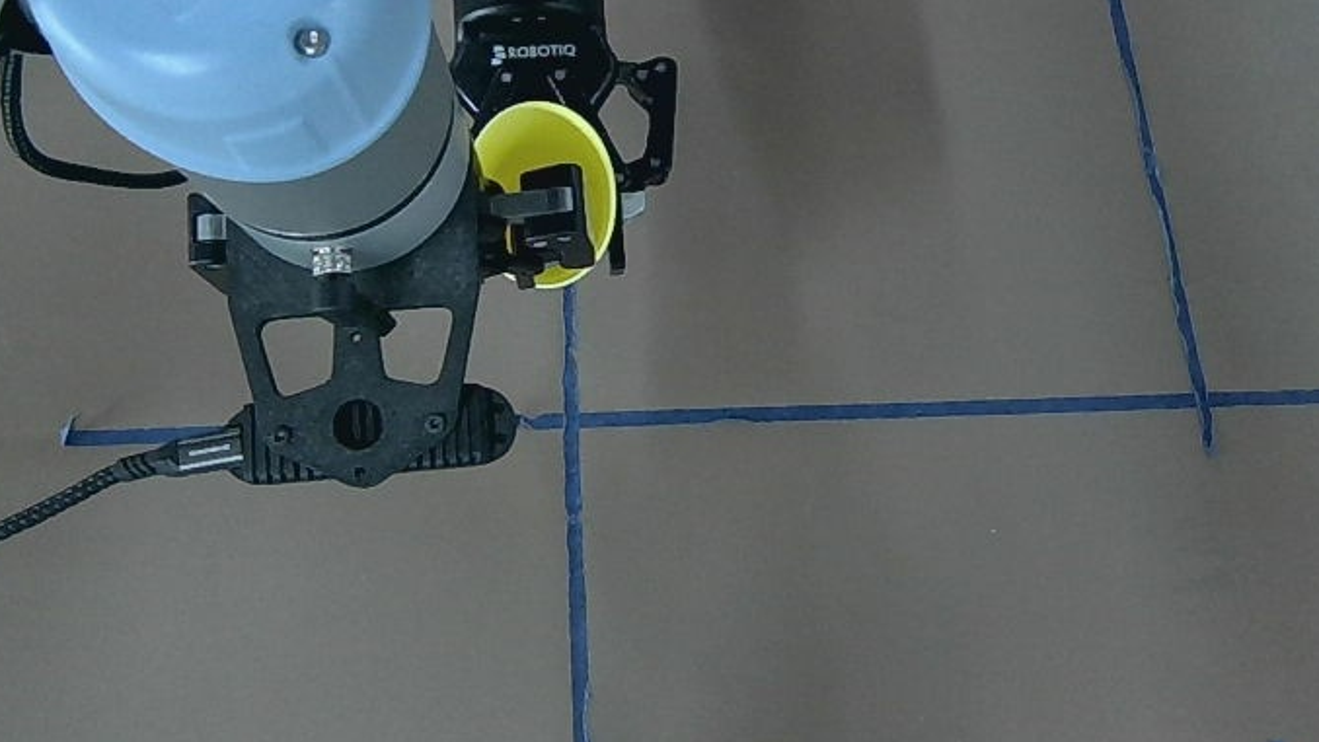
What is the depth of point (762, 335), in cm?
86.8
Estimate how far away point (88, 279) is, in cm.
85.8
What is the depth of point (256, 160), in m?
0.288
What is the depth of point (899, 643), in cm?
78.8
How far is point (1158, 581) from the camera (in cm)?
80.9
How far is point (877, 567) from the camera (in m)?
0.807
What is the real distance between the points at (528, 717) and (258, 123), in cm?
56.8
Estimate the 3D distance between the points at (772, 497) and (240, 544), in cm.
31.8
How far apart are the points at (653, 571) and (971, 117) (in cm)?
38.4
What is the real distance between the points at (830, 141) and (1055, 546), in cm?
30.3
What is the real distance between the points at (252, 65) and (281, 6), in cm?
1.3
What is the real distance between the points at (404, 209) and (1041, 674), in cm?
57.3
